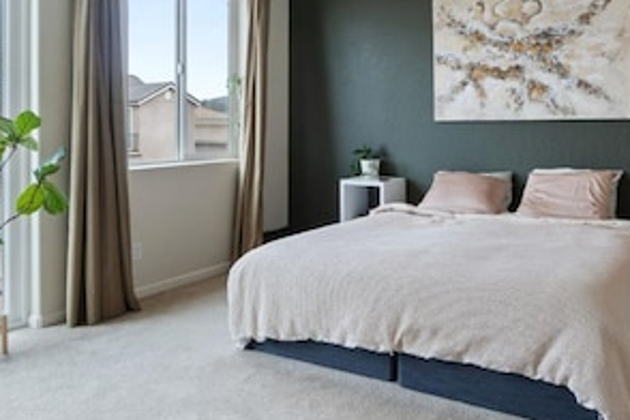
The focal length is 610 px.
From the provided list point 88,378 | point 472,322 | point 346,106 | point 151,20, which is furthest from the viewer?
point 346,106

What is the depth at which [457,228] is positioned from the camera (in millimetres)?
3713

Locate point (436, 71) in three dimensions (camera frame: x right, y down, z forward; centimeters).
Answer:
(99, -113, 474)

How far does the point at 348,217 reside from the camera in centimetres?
514

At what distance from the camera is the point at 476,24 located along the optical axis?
4.47 m

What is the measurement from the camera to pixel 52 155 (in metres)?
3.89

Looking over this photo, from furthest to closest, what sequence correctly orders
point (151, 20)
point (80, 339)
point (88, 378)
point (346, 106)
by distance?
1. point (346, 106)
2. point (151, 20)
3. point (80, 339)
4. point (88, 378)

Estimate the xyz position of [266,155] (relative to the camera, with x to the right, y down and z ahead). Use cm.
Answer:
(-41, -51, 549)

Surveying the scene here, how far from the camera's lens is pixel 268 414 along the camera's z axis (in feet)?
8.93

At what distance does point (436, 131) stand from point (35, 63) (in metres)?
2.89

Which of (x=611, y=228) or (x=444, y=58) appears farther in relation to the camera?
(x=444, y=58)

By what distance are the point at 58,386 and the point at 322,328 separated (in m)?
1.23

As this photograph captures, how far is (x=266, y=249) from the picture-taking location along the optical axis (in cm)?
329

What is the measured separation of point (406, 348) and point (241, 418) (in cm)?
74

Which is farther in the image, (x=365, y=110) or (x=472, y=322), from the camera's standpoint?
(x=365, y=110)

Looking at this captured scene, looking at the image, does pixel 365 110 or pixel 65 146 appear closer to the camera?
pixel 65 146

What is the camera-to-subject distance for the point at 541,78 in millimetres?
4237

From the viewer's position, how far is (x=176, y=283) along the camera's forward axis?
4813 mm

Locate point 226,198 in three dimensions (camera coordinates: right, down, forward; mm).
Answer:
(-704, -129, 5153)

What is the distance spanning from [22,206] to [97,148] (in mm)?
599

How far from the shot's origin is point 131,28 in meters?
4.34

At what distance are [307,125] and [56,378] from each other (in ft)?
10.1

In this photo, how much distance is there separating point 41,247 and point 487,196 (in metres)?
2.89
